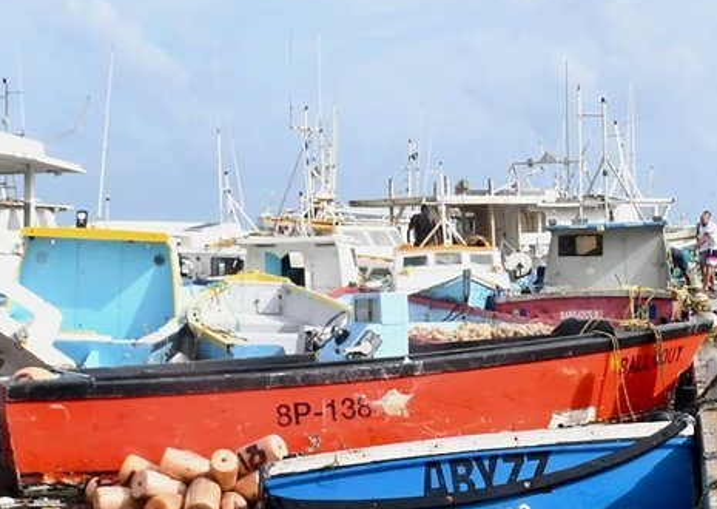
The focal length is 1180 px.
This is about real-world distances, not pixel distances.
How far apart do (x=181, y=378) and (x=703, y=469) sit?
431 centimetres

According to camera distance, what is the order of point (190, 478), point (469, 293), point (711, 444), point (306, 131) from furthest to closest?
point (306, 131)
point (469, 293)
point (190, 478)
point (711, 444)

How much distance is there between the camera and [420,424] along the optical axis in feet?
32.4

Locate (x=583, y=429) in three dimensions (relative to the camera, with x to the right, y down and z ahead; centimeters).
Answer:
(151, 117, 788)

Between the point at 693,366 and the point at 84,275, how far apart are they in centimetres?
770

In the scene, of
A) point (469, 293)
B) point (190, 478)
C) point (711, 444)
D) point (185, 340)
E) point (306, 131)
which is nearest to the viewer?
point (711, 444)

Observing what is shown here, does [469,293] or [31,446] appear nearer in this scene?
[31,446]

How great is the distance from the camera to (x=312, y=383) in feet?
31.7

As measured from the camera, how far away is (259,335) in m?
15.2

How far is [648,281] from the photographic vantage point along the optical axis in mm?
18241

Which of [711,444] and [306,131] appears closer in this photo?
[711,444]

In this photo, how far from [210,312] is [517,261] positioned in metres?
14.0

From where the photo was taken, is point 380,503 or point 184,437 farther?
point 184,437

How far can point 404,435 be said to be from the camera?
9827mm

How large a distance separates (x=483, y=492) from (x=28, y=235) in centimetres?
925

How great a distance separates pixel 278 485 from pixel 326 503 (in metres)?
0.35

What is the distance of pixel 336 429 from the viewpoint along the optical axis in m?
9.69

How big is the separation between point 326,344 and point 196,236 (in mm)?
25289

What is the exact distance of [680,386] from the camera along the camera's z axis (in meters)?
12.1

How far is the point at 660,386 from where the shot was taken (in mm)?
11339

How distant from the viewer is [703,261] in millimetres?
24862

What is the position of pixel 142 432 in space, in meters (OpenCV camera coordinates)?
(-1.71, 1.41, 9.46)

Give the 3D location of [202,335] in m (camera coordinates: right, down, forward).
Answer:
(-1.90, 0.99, 14.54)
